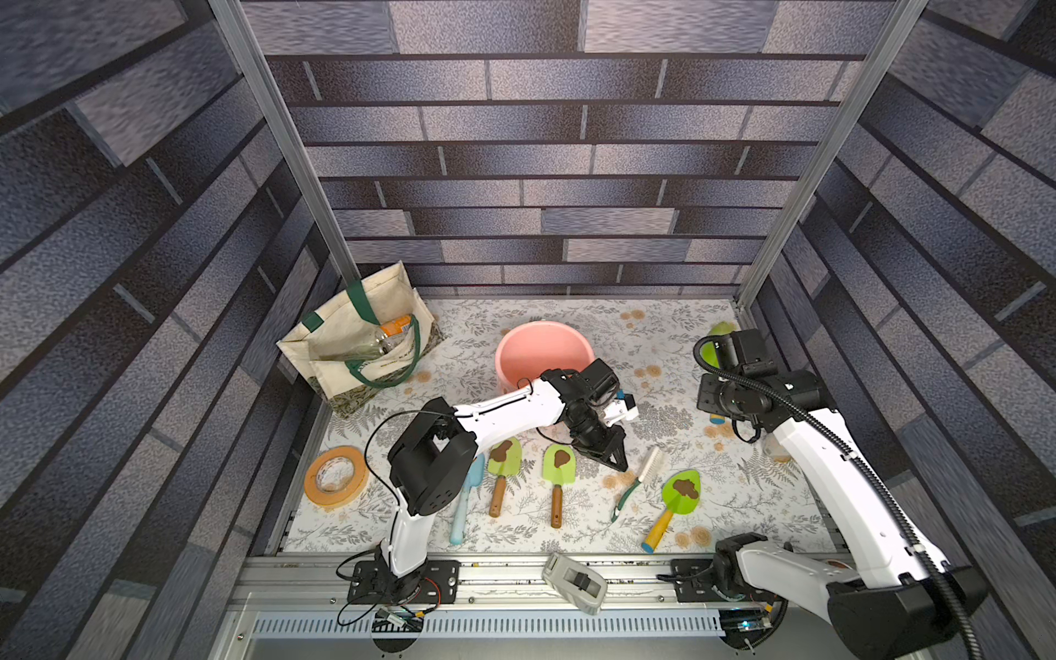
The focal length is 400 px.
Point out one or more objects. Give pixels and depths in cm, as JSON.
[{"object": "blue trowel with soil", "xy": [462, 504], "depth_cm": 83.8}]
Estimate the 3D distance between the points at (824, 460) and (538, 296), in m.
0.897
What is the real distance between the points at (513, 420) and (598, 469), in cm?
42.6
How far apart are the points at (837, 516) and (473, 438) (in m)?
0.426
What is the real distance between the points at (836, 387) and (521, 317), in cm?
79.4
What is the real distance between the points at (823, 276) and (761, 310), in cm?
28.4
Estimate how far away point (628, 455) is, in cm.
91.9
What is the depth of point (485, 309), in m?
1.204
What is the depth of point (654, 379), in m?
1.054
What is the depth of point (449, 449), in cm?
48.6
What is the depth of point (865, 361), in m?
0.812
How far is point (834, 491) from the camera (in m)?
0.443
